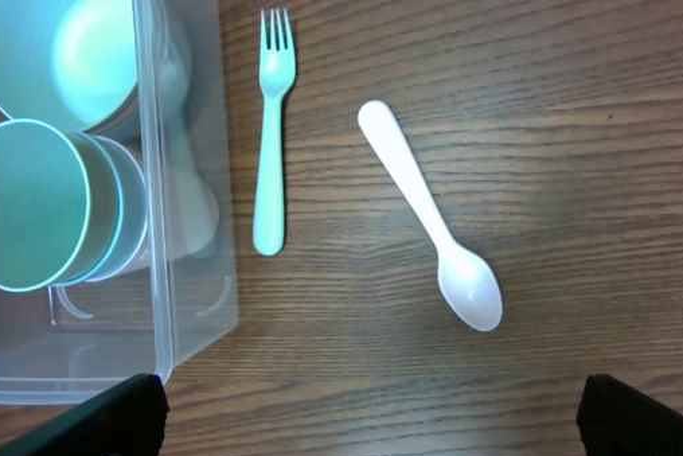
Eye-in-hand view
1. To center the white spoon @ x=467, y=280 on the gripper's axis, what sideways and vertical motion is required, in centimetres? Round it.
Right: 6cm; down: 6cm.
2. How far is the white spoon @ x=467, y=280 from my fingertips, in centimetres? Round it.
18cm.
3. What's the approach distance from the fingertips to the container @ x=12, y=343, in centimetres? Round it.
21cm.
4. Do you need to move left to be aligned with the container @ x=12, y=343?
Yes.
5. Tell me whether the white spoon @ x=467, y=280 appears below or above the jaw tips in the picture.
Above.
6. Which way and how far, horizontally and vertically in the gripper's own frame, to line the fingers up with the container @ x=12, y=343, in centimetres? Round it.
Left: 29cm; down: 15cm.
